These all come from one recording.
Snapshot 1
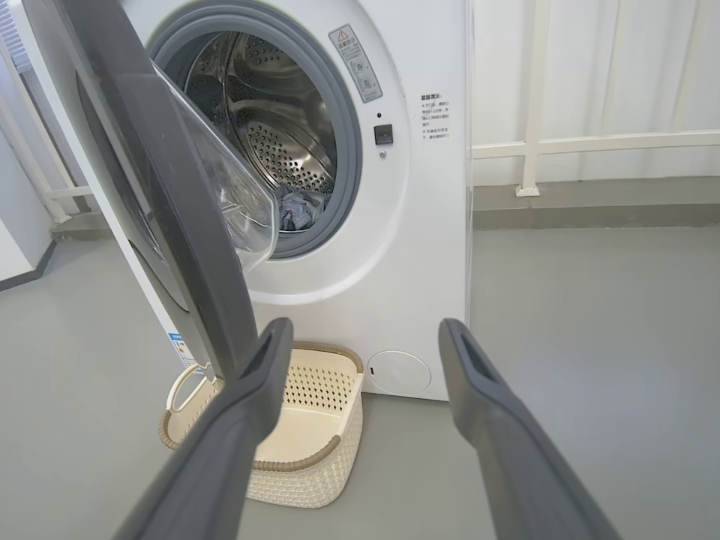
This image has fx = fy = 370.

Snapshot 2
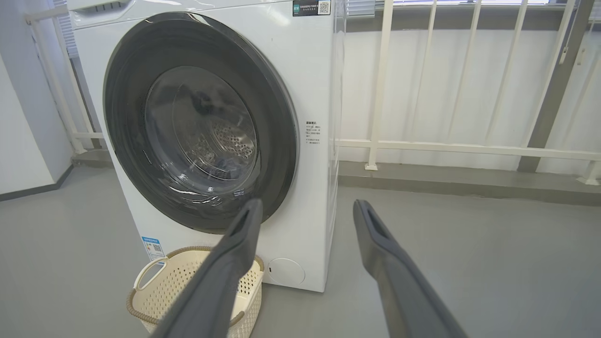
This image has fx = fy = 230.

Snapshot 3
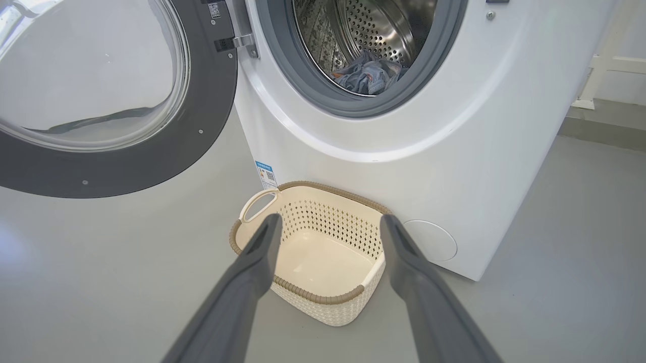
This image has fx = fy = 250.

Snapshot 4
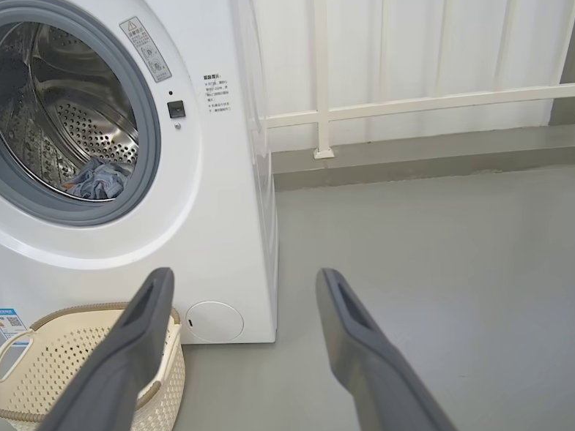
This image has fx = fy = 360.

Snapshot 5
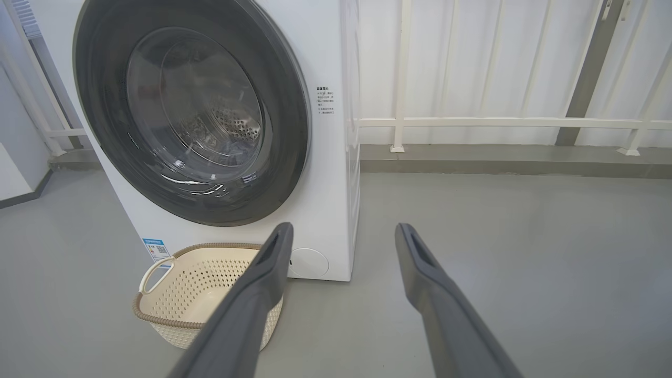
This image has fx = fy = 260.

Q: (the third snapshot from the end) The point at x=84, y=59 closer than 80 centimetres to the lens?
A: Yep.
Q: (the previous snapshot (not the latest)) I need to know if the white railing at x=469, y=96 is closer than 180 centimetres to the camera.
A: Yep.
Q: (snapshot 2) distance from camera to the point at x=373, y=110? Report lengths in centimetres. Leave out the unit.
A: 115.8
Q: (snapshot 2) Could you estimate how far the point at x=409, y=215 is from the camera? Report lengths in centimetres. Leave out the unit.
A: 101.3
